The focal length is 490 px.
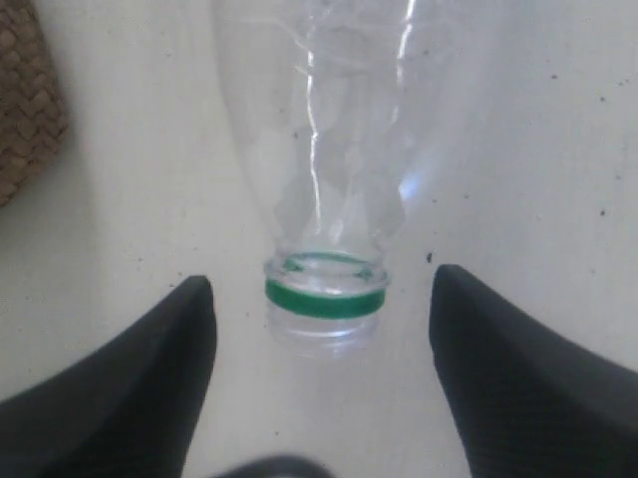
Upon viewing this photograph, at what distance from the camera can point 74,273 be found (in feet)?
0.689

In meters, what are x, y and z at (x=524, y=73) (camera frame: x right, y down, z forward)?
(0.055, -0.038, 0.131)

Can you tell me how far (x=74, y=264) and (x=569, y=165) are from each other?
0.190 metres

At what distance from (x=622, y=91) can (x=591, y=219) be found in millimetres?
33

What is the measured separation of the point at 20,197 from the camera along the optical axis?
218 millimetres

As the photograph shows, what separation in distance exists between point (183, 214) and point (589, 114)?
134mm

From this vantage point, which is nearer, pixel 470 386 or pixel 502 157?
pixel 470 386

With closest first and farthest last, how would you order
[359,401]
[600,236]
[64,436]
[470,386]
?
1. [64,436]
2. [470,386]
3. [600,236]
4. [359,401]

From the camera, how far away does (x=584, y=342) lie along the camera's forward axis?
13.4cm

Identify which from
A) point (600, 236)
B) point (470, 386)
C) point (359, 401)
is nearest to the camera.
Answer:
point (470, 386)

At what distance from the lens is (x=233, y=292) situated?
178mm

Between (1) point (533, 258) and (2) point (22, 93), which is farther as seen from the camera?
(2) point (22, 93)

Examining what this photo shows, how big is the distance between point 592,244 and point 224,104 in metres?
0.120

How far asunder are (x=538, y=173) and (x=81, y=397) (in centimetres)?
11.7

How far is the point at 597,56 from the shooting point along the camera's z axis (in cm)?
12.3

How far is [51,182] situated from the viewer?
0.684 feet

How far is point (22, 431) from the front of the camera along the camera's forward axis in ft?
0.213

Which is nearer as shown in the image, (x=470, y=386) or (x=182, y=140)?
(x=470, y=386)

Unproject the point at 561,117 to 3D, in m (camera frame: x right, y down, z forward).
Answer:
(0.063, -0.026, 0.128)

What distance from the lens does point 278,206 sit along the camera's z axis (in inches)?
6.52

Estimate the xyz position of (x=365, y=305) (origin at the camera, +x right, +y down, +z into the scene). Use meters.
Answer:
(0.015, 0.028, 0.154)

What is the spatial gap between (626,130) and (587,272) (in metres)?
0.037

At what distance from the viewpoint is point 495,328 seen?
93 millimetres
